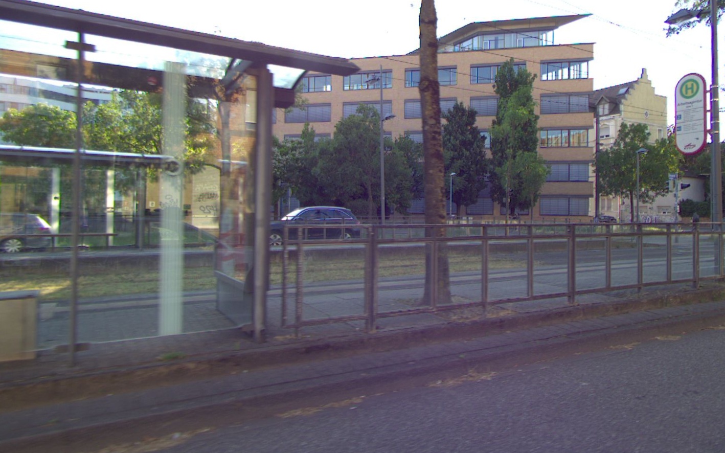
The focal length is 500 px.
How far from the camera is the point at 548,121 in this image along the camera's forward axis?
2074 inches

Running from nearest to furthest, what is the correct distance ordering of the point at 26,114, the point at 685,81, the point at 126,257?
1. the point at 685,81
2. the point at 126,257
3. the point at 26,114

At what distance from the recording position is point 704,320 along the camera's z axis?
6460 millimetres

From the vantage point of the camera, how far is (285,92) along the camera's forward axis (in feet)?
19.5

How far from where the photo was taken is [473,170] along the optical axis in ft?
152

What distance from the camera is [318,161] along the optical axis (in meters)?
30.9

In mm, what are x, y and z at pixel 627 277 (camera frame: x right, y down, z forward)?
(4396, 808, 8172)

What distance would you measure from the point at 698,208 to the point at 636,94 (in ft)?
68.9

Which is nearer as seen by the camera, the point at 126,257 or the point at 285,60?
the point at 285,60

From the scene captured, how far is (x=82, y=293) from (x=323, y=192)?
1254 inches

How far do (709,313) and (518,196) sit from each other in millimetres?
42464

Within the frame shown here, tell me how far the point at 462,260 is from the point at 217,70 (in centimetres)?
980

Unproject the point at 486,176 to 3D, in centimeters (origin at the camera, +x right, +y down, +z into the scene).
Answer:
(1375, -537, 5494)

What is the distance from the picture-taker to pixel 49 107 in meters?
32.0

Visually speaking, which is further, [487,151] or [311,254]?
[487,151]

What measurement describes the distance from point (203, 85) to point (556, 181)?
52266mm

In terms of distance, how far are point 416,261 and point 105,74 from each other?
975 cm

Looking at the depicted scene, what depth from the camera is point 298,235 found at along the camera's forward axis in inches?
178

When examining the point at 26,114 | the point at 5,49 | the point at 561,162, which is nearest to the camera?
the point at 5,49

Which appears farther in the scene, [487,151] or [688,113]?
[487,151]

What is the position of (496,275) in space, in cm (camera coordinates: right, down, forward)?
(227, 79, 843)

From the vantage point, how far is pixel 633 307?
6570 millimetres

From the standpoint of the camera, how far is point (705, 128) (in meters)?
8.28
